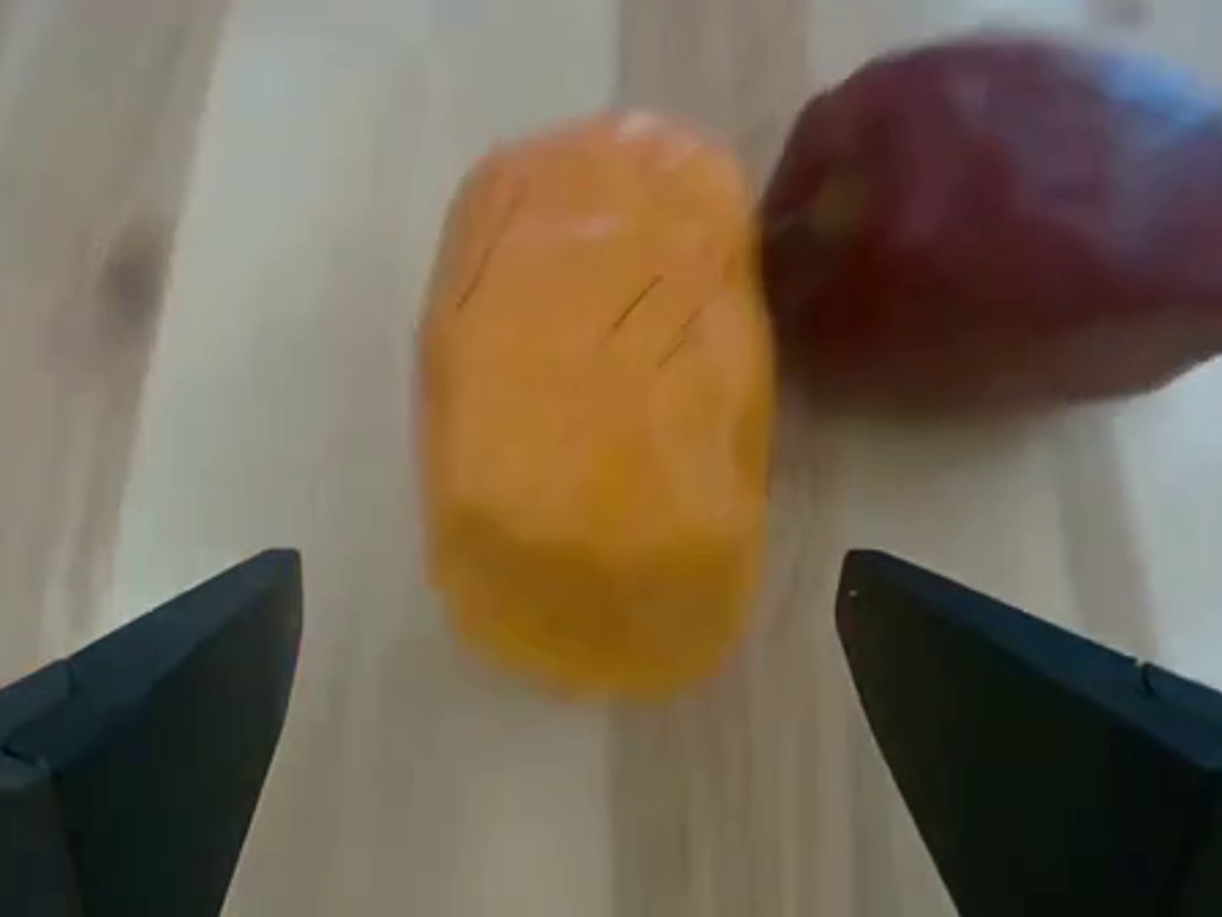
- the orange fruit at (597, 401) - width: 4.9 cm
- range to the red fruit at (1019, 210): 12.7 cm
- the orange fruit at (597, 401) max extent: 8.8 cm
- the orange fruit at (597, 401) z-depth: 11.9 cm
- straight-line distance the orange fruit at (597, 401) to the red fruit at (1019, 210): 6.8 cm
